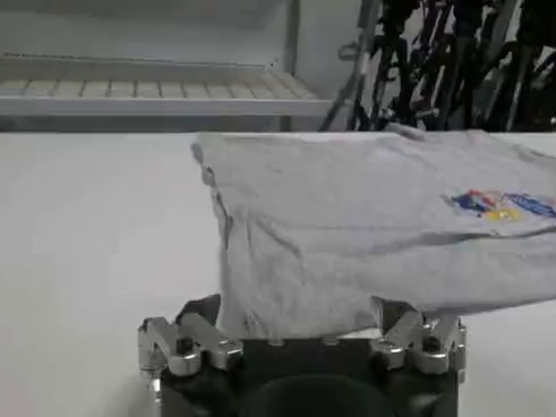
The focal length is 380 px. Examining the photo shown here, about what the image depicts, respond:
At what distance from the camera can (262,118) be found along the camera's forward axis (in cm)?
129.8

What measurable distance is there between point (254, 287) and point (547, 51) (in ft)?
5.025

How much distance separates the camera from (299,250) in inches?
13.06

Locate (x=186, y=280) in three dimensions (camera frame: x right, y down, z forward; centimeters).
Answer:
(-7.1, 5.5, 28.5)

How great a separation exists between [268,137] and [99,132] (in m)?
0.847

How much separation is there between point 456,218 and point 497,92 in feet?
4.066

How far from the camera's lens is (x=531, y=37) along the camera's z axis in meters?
1.255

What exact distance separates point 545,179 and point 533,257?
0.239 meters

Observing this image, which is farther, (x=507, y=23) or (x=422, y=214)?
(x=507, y=23)

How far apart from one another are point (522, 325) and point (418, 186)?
22.2cm

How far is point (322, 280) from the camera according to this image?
301 millimetres

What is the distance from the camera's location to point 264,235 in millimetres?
346

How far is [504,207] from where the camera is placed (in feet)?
1.466

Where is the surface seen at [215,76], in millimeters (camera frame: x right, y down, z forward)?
(-184, -388, 1101)

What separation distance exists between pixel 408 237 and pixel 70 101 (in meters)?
0.766

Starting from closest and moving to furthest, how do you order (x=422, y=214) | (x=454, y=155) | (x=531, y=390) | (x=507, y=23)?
(x=531, y=390) → (x=422, y=214) → (x=454, y=155) → (x=507, y=23)

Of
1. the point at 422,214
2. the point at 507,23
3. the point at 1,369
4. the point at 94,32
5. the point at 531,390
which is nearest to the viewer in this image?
the point at 1,369

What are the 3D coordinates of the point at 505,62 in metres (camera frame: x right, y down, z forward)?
(0.824, -0.527, 1.359)

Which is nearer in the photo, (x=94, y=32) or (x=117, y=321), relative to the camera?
(x=117, y=321)

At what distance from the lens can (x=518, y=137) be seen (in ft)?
2.320

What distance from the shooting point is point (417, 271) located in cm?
32.5

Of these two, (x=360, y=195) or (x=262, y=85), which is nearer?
(x=360, y=195)

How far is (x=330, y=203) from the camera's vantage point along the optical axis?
0.410 metres
